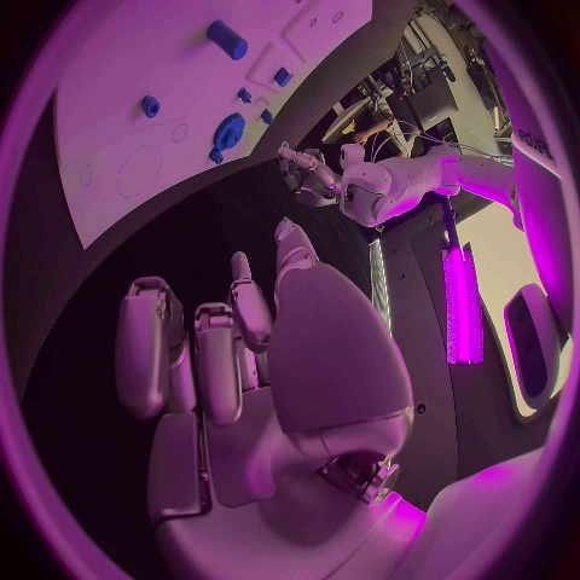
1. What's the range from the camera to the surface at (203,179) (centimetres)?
31.5 centimetres
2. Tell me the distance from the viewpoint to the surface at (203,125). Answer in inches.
6.7 inches
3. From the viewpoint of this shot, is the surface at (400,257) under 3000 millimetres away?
yep
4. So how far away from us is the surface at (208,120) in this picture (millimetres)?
168 millimetres
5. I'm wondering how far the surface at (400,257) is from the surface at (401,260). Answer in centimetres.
5.2 centimetres
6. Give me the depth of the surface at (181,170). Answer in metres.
0.210 metres
